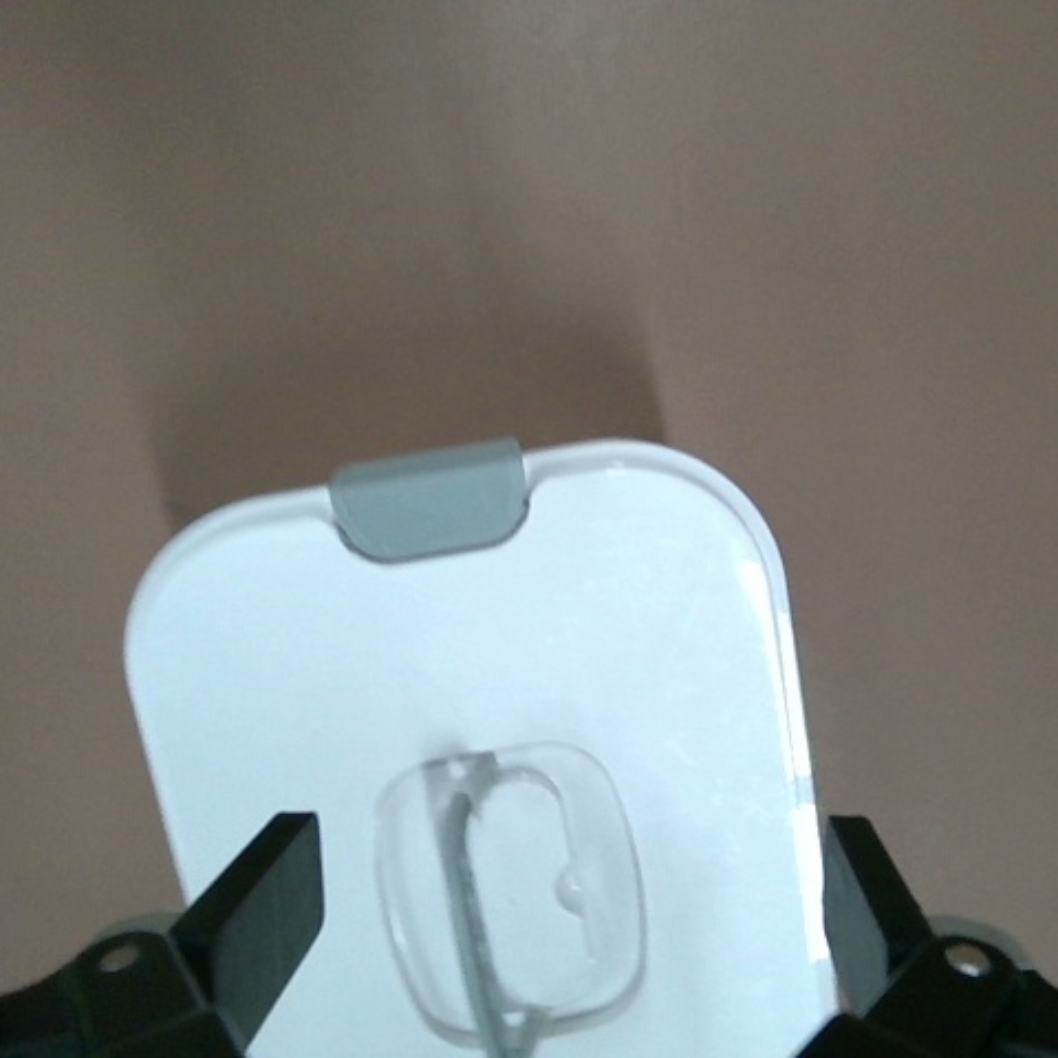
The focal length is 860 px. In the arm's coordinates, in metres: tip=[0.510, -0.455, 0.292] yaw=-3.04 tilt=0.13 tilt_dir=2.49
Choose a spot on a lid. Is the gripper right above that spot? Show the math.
Lid: at (527, 710)
Going straight down, the gripper lands at: (559, 644)
Gap right in the image ~ -0.012 m
Gap up in the image ~ -0.026 m
Image right, in the arm's axes = (cos(yaw), sin(yaw)) = (cos(-3.04), sin(-3.04)) = (-0.995, -0.101)
Image up, in the arm's axes = (-sin(yaw), cos(yaw)) = (0.101, -0.995)
Move = gap right * image right + gap up * image up = -0.012 * (-0.995, -0.101) + (-0.026) * (0.101, -0.995) = (0.009, 0.027) m
New position = tip + move = (0.510, -0.455) + (0.009, 0.027) = (0.519, -0.428) m
Length of the move = sqrt(0.009**2 + 0.027**2) = 0.028 m
Lined up (within 0.02 m)? 0.028 >= 0.02, so no
